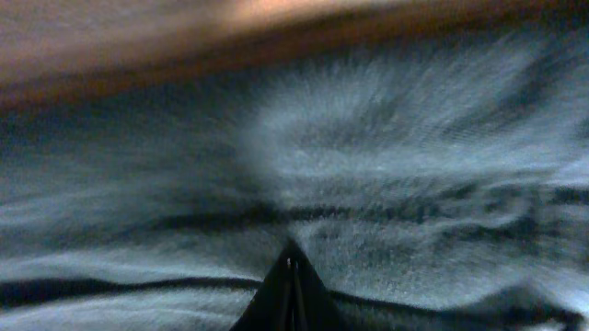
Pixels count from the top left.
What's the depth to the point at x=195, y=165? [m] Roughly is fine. The point at x=195, y=165 lies at roughly 0.08 meters from the camera.
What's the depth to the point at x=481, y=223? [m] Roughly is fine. The point at x=481, y=223 lies at roughly 0.09 meters from the camera.
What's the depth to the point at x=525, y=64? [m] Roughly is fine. The point at x=525, y=64 lies at roughly 0.06 meters from the camera.
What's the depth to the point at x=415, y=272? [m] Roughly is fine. The point at x=415, y=272 lies at roughly 0.10 meters from the camera.
